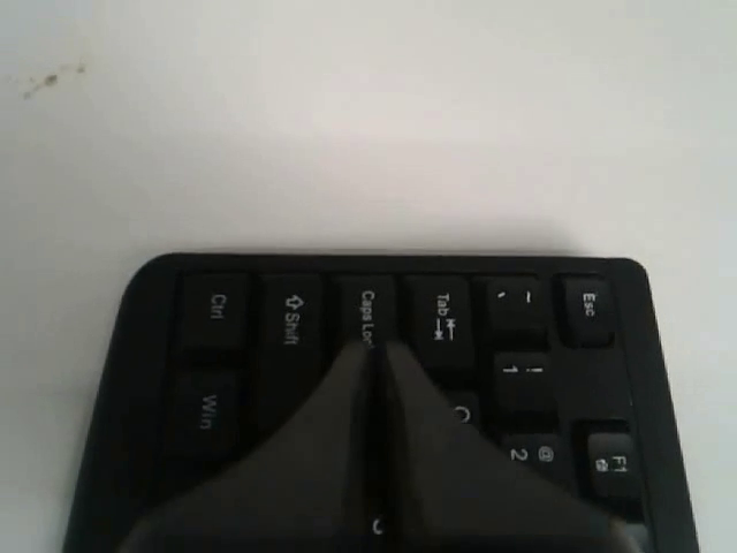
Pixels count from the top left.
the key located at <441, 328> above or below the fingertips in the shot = above
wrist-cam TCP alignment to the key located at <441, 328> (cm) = right by 1.7; up by 0.6
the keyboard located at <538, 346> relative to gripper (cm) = right by 4.2; up by 0.2; forward by 2.5
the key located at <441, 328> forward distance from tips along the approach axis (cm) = 2.5
